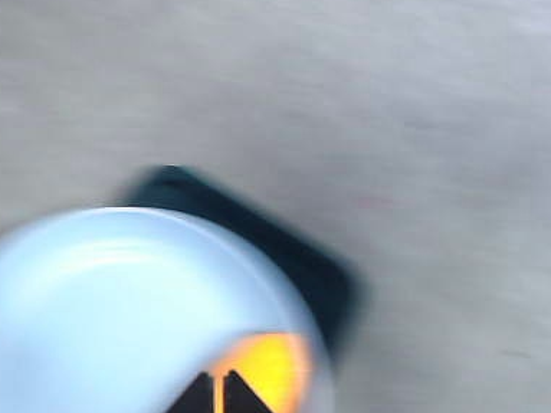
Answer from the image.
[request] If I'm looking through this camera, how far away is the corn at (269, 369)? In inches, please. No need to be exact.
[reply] Around 14 in.
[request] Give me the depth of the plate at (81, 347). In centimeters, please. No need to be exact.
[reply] Around 36 cm.
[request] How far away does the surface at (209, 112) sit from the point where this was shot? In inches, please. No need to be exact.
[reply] Around 19 in.
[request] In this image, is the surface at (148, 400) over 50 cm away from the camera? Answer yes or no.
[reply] No.
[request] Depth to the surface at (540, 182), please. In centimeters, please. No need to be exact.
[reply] Around 53 cm.
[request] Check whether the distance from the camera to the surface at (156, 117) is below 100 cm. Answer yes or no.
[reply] Yes.
